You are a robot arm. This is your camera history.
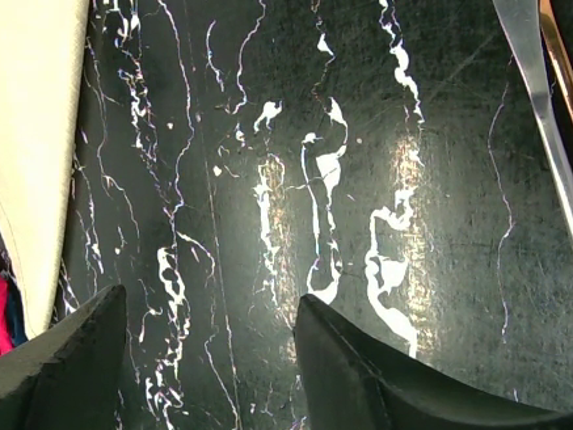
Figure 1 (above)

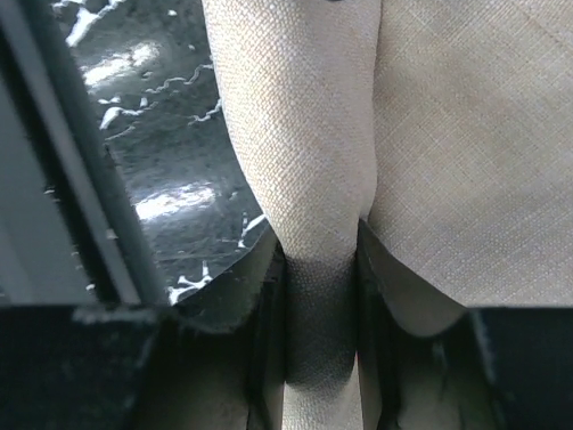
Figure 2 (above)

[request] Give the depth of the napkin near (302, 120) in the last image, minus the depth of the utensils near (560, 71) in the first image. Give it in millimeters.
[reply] -86 mm
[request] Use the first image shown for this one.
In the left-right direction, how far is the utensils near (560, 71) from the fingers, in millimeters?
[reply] 135 mm to the right
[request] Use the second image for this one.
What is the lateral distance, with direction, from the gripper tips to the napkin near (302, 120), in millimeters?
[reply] 4 mm to the left
